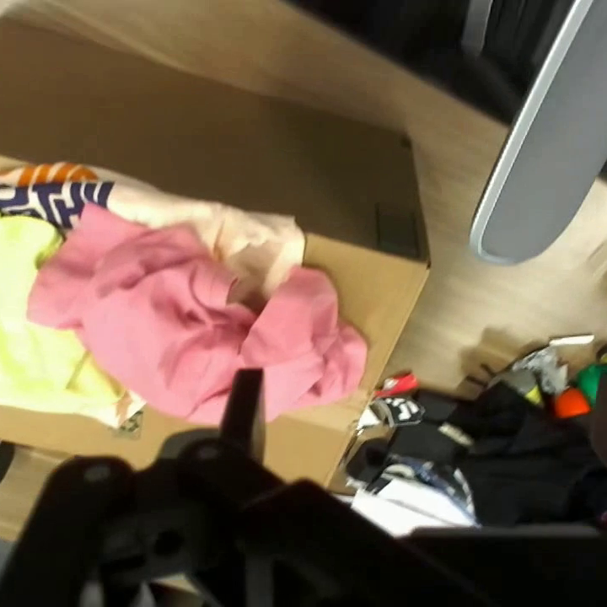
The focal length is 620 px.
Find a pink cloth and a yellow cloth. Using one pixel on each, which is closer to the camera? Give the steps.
Pink cloth: pixel (131, 287), depth ≈ 42.8 cm
Yellow cloth: pixel (37, 372), depth ≈ 51.1 cm
Comparison: 42.8 < 51.1
Closer: pink cloth
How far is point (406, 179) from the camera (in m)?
0.619
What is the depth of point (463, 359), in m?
0.931
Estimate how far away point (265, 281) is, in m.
0.495
